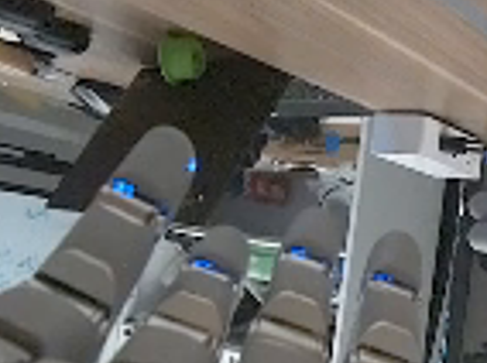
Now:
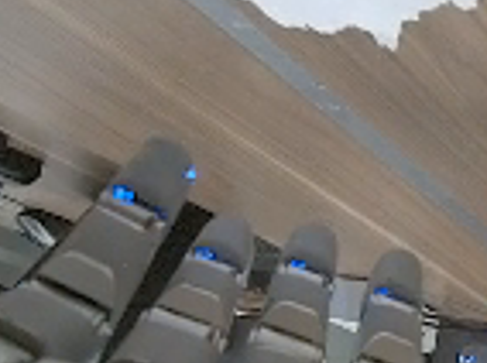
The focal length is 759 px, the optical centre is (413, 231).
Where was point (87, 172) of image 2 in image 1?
[134, 34]
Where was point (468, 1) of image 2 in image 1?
out of view
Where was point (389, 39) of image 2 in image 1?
out of view
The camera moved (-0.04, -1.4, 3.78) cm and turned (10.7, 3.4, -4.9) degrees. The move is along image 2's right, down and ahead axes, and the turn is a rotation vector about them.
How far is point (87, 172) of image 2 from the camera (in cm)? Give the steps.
Same point in image 1: (134, 34)
Lens distortion: small, but non-square pixels can throw off triangulation
Depth by eye: about 79.1 cm
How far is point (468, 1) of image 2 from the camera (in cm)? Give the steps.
Same point in image 1: out of view, so can't triangulate
Depth by eye: about 27.6 cm
